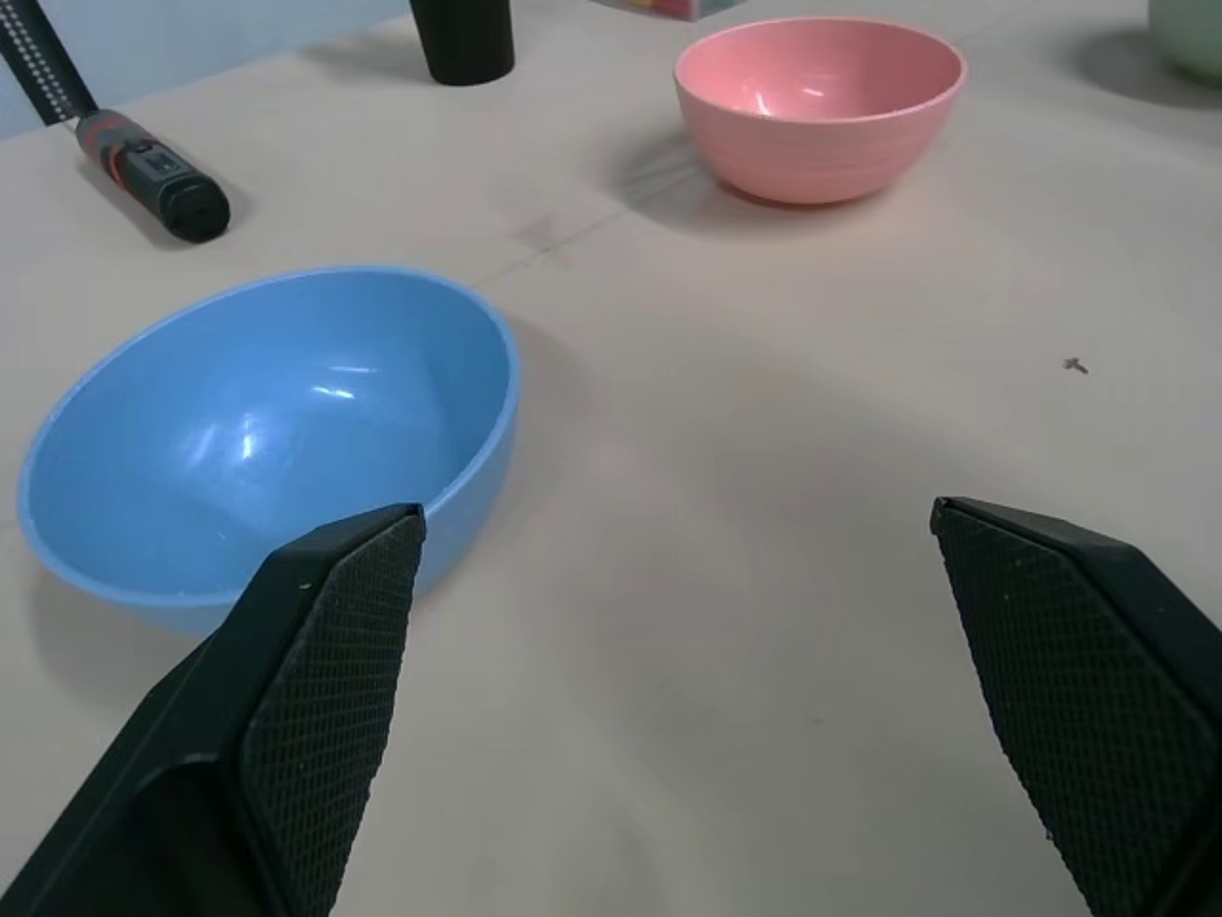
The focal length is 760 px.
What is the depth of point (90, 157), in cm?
47.5
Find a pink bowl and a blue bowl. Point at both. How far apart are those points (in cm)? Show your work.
Pink bowl: pixel (808, 90), depth: about 40.5 cm
Blue bowl: pixel (298, 402), depth: about 28.0 cm
Offset across the image: about 28.7 cm
Depth offset = 40.5 - 28.0 = 12.5 cm
Distance = sqrt(offset across the image^2 + depth offset^2) = sqrt(28.7^2 + 12.5^2) = 31.3 cm
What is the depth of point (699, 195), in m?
0.390
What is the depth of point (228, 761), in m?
0.056
